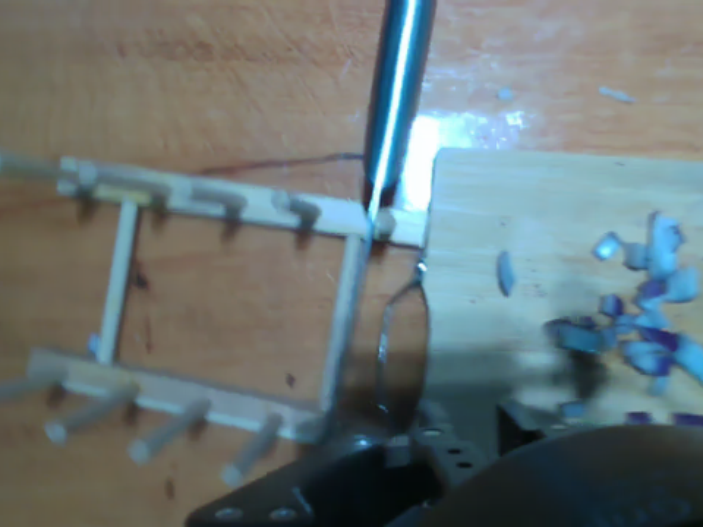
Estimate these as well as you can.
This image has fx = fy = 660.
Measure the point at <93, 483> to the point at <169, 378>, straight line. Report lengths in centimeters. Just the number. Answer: 8.4
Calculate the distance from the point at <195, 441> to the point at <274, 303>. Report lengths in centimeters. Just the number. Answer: 9.5
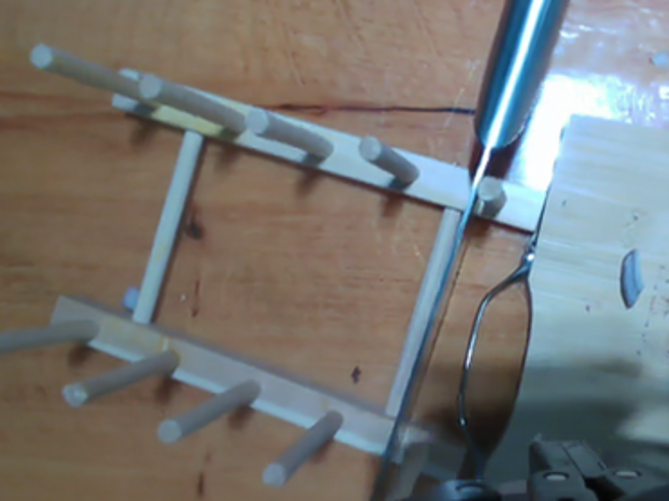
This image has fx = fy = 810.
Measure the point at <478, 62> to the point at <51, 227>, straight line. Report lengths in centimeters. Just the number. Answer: 23.2
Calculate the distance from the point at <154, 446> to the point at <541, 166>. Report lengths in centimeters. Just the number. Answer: 23.8
